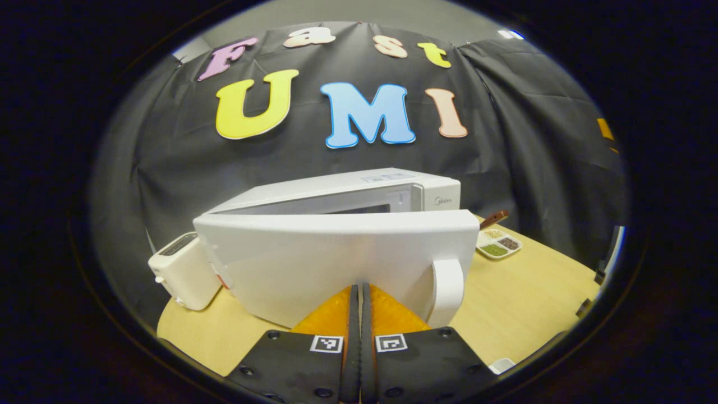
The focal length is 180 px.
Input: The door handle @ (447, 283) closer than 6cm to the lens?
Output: No.
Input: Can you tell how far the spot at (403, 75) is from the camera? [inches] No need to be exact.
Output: 24in.
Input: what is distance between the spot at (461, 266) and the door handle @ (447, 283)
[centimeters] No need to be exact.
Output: 3cm.
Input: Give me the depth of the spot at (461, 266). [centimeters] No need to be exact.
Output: 14cm.
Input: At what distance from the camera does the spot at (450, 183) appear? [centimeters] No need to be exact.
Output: 26cm.
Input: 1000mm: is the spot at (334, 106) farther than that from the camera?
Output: No.
